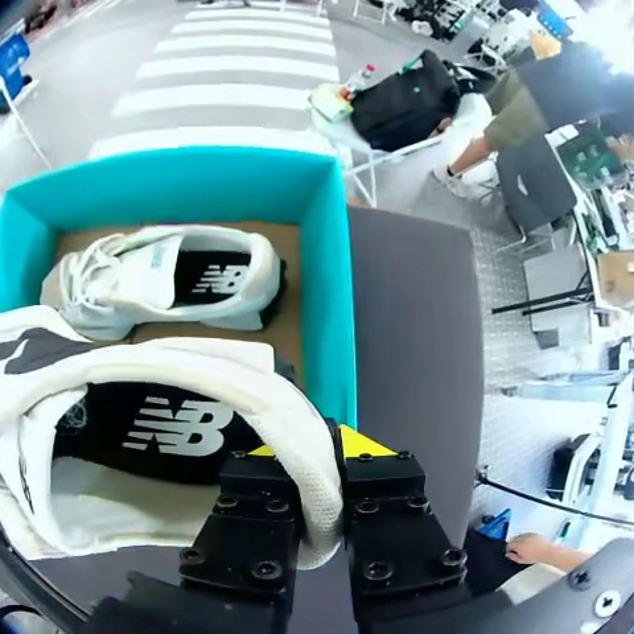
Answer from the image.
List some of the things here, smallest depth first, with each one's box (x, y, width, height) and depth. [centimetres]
1. white chair: [312, 94, 179, 113]; 57.3 cm
2. black backpack: [351, 50, 109, 101]; 66.8 cm
3. black chair: [497, 135, 80, 113]; 85.6 cm

